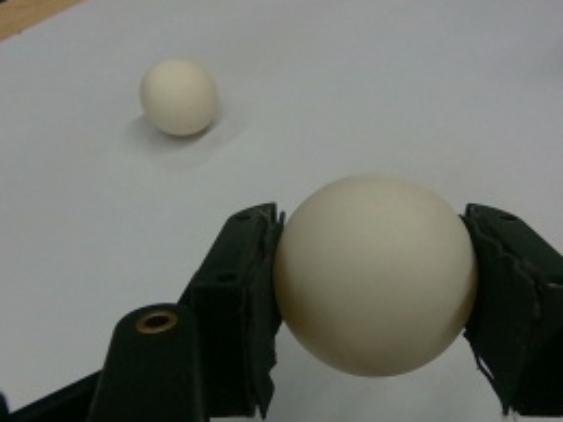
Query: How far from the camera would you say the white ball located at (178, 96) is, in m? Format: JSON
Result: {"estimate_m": 0.233}
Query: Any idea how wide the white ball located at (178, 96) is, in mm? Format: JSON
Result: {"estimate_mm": 36}
